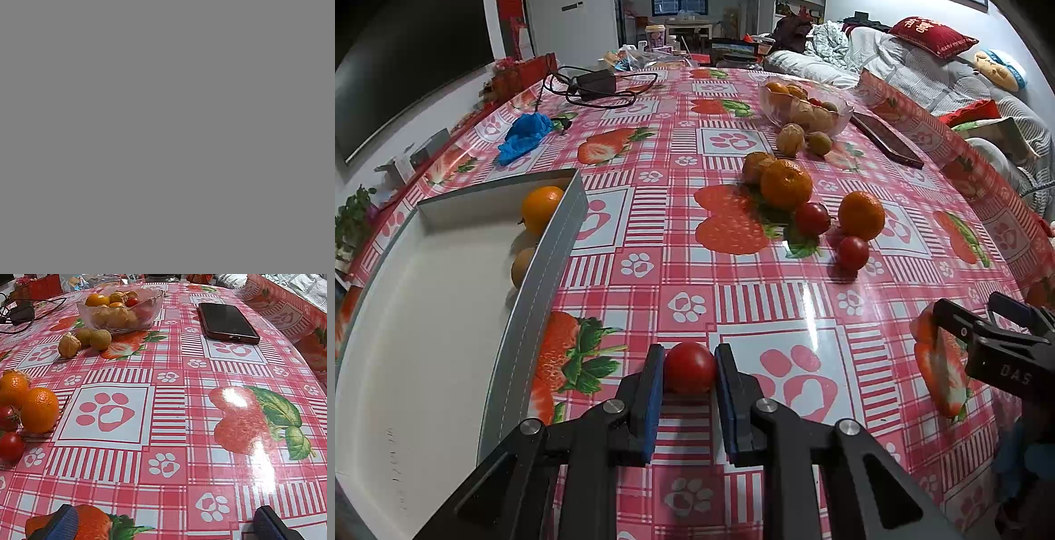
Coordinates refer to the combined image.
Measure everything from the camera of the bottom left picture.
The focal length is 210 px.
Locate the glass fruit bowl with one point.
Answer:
(122, 311)

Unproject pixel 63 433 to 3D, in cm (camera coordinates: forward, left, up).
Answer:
(14.7, 7.7, -1.8)

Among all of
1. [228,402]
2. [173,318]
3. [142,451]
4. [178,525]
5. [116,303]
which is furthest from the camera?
[173,318]

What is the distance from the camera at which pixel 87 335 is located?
24.2cm

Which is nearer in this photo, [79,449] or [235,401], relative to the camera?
[79,449]

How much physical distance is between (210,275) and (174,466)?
246.4 centimetres

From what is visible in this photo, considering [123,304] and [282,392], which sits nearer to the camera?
[282,392]

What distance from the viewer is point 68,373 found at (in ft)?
0.689

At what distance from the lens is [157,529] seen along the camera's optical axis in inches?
3.83

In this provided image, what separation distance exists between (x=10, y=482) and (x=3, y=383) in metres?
0.094

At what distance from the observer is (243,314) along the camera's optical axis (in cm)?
35.8

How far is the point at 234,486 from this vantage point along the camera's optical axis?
11.5 cm

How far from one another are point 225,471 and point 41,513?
0.119 meters

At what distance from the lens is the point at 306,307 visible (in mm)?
254

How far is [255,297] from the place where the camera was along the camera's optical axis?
1.417 feet

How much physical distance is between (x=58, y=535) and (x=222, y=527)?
0.280 feet

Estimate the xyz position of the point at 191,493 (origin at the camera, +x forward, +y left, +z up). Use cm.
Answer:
(11.3, -1.6, -4.9)

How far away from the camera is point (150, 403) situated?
169mm
